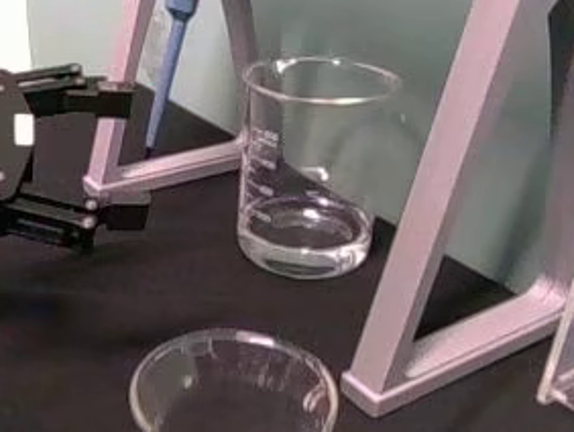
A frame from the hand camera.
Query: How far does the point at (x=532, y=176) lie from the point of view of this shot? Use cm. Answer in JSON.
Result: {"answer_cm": 49.6}
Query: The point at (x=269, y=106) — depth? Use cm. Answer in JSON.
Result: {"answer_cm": 46.5}
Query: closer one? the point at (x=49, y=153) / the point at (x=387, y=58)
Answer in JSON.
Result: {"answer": "point at (x=387, y=58)"}
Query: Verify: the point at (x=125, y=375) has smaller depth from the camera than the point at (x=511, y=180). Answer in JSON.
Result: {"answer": true}
